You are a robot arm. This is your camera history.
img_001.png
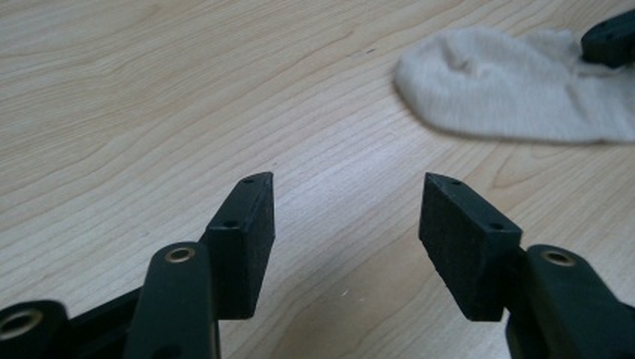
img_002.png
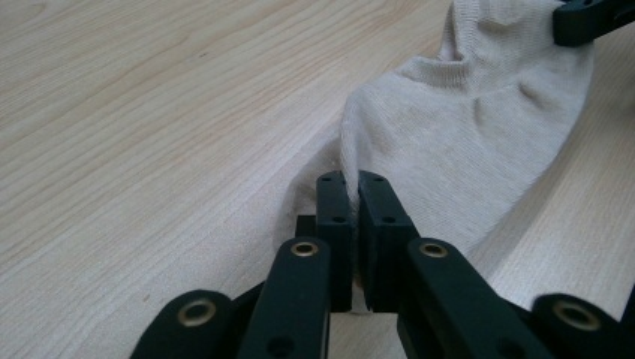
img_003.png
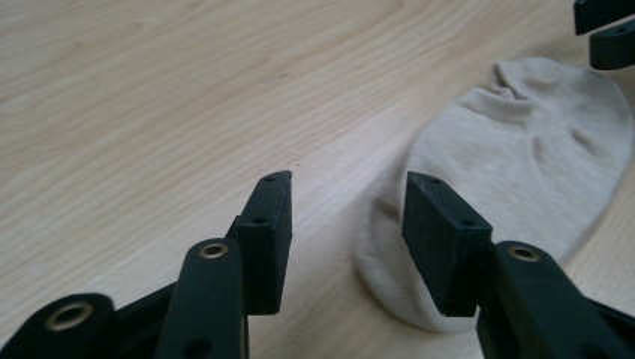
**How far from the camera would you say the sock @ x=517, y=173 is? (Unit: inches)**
The depth is 6.4 inches.

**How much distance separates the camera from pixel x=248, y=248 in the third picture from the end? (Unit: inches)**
Roughly 2.9 inches.

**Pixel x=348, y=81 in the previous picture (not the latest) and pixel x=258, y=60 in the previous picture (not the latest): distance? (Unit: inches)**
Somewhere around 2.3 inches.

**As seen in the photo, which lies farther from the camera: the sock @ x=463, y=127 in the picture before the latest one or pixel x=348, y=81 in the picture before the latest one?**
Probably pixel x=348, y=81 in the picture before the latest one.

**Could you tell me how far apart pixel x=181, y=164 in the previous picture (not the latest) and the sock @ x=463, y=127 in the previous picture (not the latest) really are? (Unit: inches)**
Around 5.6 inches, point to point.

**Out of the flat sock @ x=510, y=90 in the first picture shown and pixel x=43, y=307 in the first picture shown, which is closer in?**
That would be pixel x=43, y=307 in the first picture shown.

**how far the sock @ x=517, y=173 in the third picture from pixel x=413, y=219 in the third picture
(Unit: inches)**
Close to 3.9 inches.

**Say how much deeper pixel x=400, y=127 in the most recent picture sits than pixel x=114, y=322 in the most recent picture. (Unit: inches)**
Looks like 5.1 inches.

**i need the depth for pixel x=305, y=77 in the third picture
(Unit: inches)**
8.3 inches.

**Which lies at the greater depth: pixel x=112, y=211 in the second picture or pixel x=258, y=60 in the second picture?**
Looks like pixel x=258, y=60 in the second picture.

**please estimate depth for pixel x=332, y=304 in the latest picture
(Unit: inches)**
The camera is 5.2 inches from pixel x=332, y=304 in the latest picture.

